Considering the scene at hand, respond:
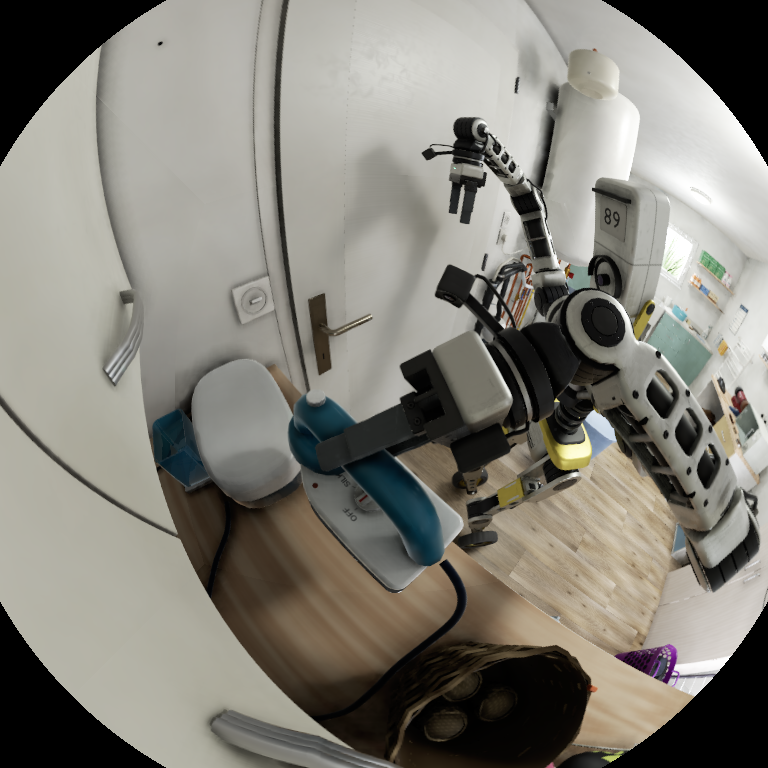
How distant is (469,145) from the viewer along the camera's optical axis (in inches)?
14.25

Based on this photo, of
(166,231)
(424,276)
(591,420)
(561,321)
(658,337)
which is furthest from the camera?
(658,337)

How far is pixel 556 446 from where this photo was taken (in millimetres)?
625

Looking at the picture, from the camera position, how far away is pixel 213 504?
1.196ft

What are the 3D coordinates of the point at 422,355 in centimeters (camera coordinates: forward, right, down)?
(14.4, 2.1, -1.6)

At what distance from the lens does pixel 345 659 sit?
22.3cm

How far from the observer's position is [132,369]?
0.181 m

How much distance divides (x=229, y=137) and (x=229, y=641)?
0.575 m

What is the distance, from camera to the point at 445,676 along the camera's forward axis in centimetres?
12.9

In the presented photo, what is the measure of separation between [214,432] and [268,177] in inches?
17.56

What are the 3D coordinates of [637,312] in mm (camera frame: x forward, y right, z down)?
(326, 478, -135)

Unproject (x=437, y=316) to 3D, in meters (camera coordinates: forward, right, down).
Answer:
(1.031, 0.215, -0.271)

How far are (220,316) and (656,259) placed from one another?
0.814 meters

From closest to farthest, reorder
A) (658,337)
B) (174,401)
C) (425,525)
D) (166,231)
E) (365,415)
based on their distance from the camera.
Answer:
(425,525) → (166,231) → (174,401) → (365,415) → (658,337)

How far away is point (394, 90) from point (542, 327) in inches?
24.47

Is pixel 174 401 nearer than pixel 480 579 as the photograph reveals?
No

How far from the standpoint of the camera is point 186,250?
31.9cm

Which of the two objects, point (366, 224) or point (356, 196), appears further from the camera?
point (366, 224)

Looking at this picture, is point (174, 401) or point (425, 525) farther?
point (174, 401)

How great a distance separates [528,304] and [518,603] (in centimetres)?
243.3

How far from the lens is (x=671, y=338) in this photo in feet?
7.157

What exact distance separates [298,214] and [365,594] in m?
0.647

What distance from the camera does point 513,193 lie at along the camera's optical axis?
1.688ft
